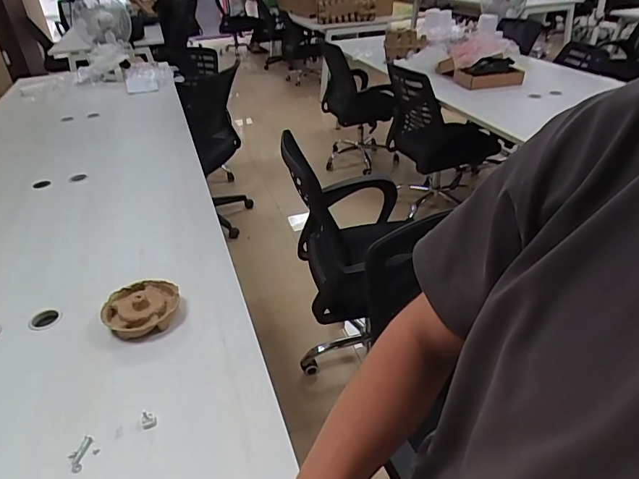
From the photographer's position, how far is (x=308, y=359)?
1.696 metres

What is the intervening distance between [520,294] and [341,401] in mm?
235

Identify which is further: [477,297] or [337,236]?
[337,236]

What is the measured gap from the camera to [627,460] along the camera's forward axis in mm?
201

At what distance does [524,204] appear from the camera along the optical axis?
28.9cm

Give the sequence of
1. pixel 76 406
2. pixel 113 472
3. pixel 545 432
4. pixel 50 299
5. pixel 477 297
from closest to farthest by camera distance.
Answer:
pixel 545 432, pixel 477 297, pixel 113 472, pixel 76 406, pixel 50 299

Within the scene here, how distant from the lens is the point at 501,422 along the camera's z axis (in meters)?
0.283

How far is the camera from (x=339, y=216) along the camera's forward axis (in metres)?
1.610

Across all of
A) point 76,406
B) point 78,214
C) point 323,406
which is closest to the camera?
point 76,406

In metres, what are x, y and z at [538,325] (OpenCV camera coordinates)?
(0.127, 0.050, 0.261)

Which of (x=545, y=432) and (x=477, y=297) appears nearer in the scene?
(x=545, y=432)

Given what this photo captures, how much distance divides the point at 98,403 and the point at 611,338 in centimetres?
85.8

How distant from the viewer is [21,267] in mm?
1264

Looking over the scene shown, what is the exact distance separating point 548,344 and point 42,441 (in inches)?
33.01

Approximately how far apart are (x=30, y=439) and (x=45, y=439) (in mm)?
25

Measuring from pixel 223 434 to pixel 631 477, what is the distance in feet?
2.212

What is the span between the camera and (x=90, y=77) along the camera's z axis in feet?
6.915

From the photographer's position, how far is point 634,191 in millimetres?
223

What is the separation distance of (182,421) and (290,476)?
0.702 feet

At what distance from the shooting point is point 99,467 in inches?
28.03

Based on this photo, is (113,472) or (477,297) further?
(113,472)

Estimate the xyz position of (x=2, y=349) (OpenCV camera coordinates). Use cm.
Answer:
(-65.4, 22.6, 92.5)

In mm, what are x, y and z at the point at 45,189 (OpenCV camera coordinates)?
(-891, -163, 1457)
